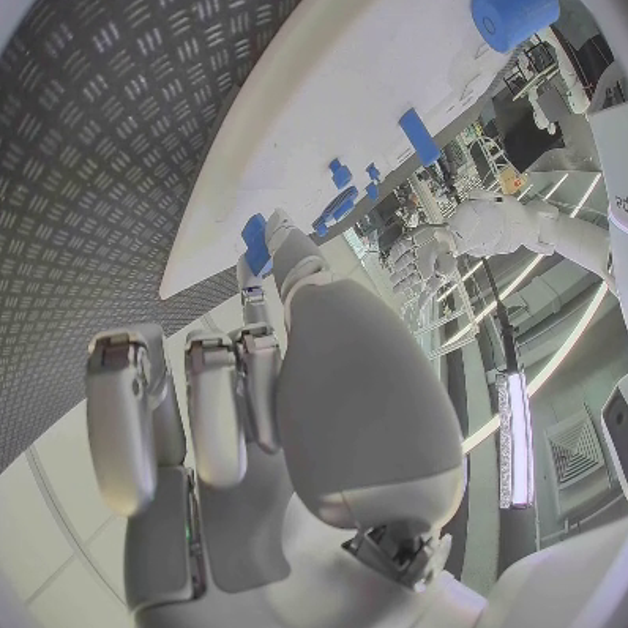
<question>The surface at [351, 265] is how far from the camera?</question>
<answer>about 155.8 centimetres</answer>
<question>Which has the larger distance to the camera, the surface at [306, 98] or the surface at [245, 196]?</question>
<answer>the surface at [245, 196]</answer>
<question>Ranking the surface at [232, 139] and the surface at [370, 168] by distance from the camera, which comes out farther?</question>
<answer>the surface at [370, 168]</answer>
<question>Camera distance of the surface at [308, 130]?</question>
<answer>about 8.6 centimetres</answer>
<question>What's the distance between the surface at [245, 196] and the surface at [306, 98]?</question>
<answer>about 6.3 centimetres</answer>
